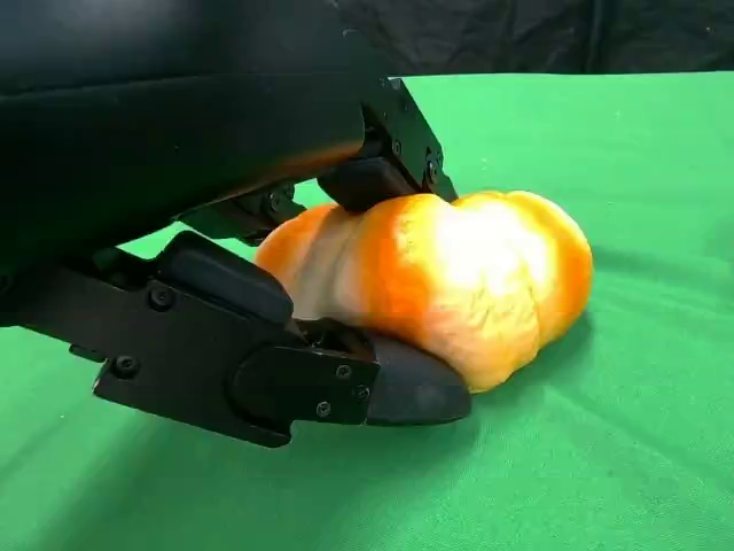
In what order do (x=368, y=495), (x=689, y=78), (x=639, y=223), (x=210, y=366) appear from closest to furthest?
1. (x=210, y=366)
2. (x=368, y=495)
3. (x=639, y=223)
4. (x=689, y=78)

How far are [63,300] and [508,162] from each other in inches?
9.66

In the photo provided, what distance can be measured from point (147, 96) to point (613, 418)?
12.9 centimetres

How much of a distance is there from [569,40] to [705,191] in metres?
0.698

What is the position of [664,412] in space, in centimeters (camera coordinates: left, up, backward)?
(-7.8, -3.6, -12.0)

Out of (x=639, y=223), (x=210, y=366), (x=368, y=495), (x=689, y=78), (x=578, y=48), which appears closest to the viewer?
(x=210, y=366)

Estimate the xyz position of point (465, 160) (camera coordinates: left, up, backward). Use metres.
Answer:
(-0.057, 0.073, -0.280)

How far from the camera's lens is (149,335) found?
0.077 m

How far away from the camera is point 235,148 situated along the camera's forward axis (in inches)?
2.79

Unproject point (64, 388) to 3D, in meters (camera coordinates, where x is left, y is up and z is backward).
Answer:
(0.116, -0.042, -0.168)

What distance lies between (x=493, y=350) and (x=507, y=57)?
0.857 m

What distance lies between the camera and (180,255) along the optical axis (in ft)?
0.270

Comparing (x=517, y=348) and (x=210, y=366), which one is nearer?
(x=210, y=366)

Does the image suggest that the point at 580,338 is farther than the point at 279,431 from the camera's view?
Yes

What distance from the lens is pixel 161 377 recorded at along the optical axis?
0.260 ft

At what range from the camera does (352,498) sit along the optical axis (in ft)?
0.383

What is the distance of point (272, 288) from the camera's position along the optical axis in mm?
91

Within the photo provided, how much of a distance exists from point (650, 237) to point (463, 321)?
0.397 ft

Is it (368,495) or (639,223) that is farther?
(639,223)

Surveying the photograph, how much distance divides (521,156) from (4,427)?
277 mm

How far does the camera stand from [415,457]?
0.123m

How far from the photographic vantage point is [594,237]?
189 mm

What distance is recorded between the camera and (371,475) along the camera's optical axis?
4.76 inches
